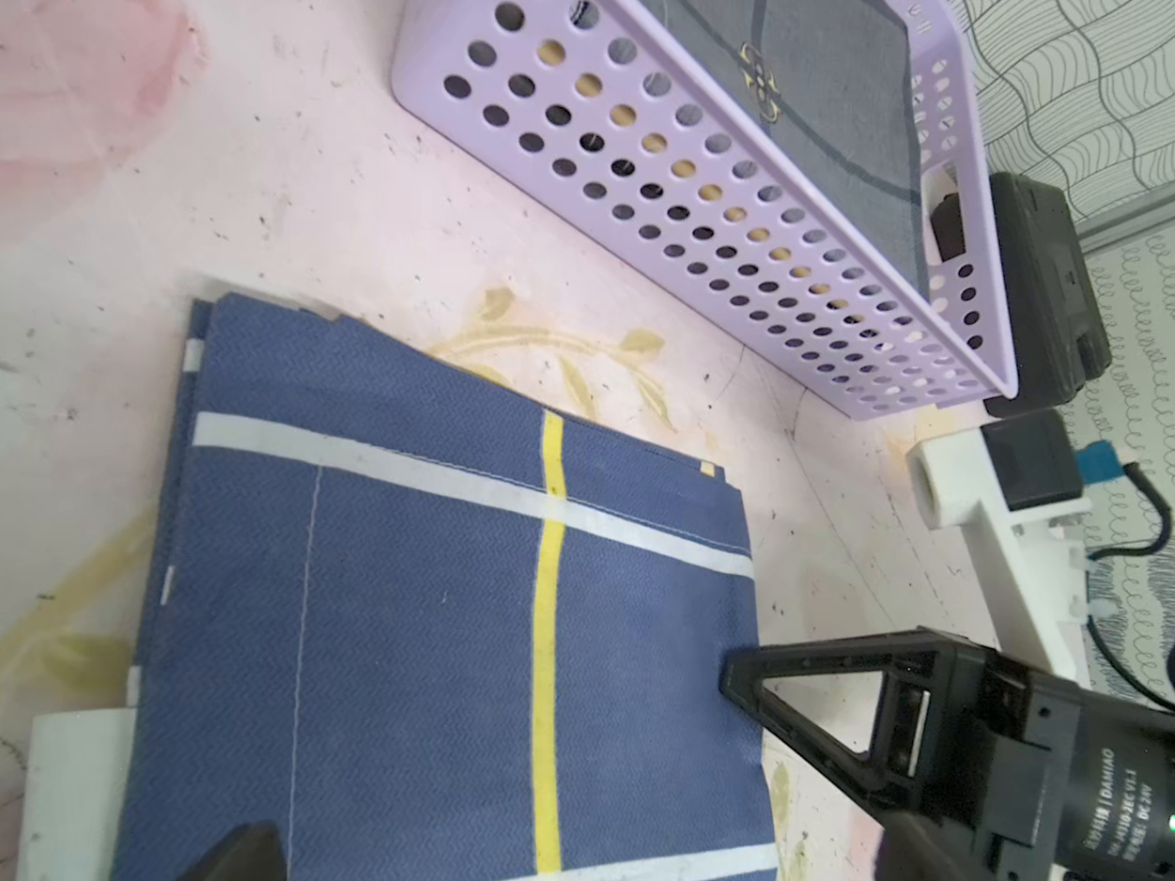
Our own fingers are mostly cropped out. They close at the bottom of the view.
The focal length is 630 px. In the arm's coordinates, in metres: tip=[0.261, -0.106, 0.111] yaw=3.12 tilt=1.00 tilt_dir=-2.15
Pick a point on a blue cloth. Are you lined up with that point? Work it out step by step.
Blue cloth: at (338, 645)
Going straight down, the gripper lands at: (360, 807)
Offset right in the picture ≈ -0.011 m
Offset up in the picture ≈ 0.037 m
Picture right, in the arm's axes = (cos(yaw), sin(yaw)) = (cos(3.12), sin(3.12)) = (-1.000, 0.022)
Picture up, in the arm's axes = (-sin(yaw), cos(yaw)) = (-0.022, -1.000)
Move = offset right × picture right + offset up × picture up = -0.011 × (-1.000, 0.022) + 0.037 × (-0.022, -1.000) = (0.010, -0.037) m
New position = tip + move = (0.261, -0.106) + (0.010, -0.037) = (0.271, -0.143) m
Distance to move = √(0.010² + (-0.037)²) = 0.038 m
Lined up (within 0.02 m)? 0.038 ≥ 0.02, so no
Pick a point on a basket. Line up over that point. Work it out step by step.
Basket: at (519, 74)
Going straight down, the gripper lands at: (360, 807)
Offset right in the picture ≈ 0.012 m
Offset up in the picture ≈ 0.200 m
Picture right, in the arm's axes = (cos(yaw), sin(yaw)) = (cos(3.12), sin(3.12)) = (-1.000, 0.022)
Picture up, in the arm's axes = (-sin(yaw), cos(yaw)) = (-0.022, -1.000)
Move = offset right × picture right + offset up × picture up = 0.012 × (-1.000, 0.022) + 0.200 × (-0.022, -1.000) = (-0.016, -0.200) m
New position = tip + move = (0.261, -0.106) + (-0.016, -0.200) = (0.245, -0.306) m
Distance to move = √((-0.016)² + (-0.200)²) = 0.201 m
Lined up before moving (within 0.02 m)? 0.201 ≥ 0.02, so no
